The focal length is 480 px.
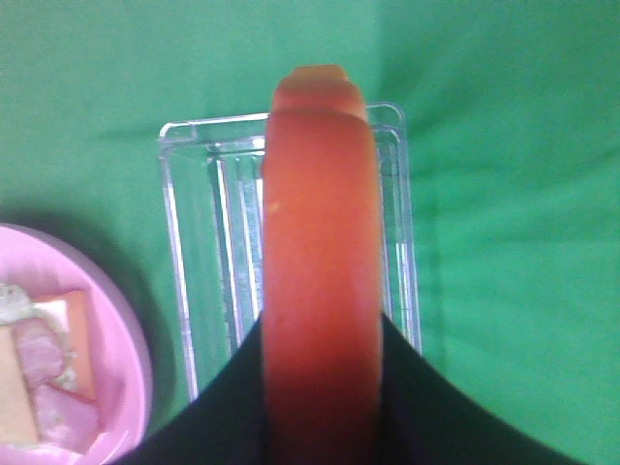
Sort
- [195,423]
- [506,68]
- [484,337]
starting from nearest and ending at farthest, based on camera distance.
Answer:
[195,423] → [506,68] → [484,337]

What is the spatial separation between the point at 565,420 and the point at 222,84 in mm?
295

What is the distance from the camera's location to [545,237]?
285mm

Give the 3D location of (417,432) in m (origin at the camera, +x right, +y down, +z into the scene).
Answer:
(0.015, 0.030, 0.067)

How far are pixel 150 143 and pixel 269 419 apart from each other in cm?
27.6

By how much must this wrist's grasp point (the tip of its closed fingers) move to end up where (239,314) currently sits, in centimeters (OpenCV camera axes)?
(-4.7, 3.5, 20.4)

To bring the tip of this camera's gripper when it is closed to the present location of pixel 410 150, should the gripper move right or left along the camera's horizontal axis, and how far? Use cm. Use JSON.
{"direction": "right", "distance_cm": 6.1}

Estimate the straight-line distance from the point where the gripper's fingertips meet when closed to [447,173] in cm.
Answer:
19.7

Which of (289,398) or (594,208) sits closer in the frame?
(289,398)

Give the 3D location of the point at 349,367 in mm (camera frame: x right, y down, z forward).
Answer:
(6, 23, 74)

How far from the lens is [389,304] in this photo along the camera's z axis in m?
0.301

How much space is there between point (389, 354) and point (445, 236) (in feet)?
0.707

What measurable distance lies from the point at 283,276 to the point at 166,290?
10.97 inches

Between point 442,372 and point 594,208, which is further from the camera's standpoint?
point 442,372

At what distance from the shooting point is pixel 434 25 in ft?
0.925

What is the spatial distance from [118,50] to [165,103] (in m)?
0.045

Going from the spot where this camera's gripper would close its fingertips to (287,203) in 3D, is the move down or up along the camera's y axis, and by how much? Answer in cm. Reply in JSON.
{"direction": "up", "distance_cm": 3.3}

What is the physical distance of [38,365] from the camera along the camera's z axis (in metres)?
0.321

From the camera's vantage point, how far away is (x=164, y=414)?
1.131 ft

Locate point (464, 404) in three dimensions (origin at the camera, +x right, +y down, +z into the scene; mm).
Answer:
(24, 29, 75)

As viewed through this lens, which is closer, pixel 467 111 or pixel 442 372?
pixel 467 111

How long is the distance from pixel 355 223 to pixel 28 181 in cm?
33.6

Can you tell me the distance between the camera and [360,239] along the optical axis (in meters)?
0.074

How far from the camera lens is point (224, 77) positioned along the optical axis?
1.008 ft

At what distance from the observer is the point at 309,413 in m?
0.073

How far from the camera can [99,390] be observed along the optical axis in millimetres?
342

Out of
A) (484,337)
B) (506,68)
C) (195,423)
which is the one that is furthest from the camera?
(484,337)
